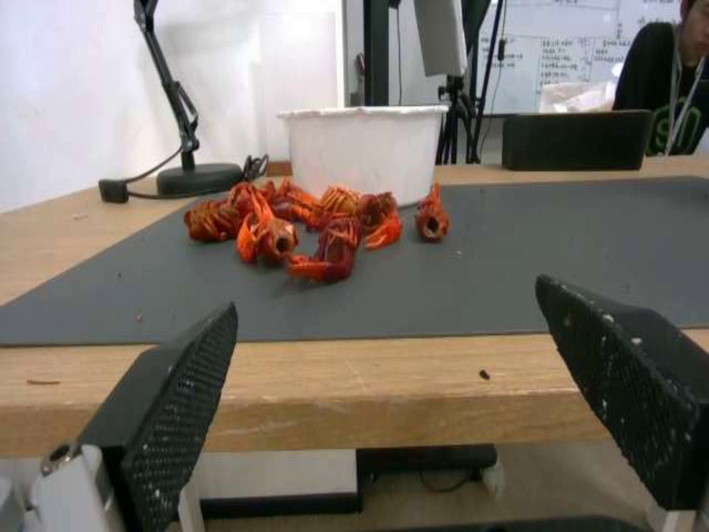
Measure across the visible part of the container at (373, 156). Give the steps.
Actual span ≈ 17.9 cm
Edges: (290, 158), (434, 155)
Span in pixels = √((434 - 290)² + (158 - 155)²) = 144 px
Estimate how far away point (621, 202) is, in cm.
44.6
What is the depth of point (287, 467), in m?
1.03
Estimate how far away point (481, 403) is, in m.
0.16
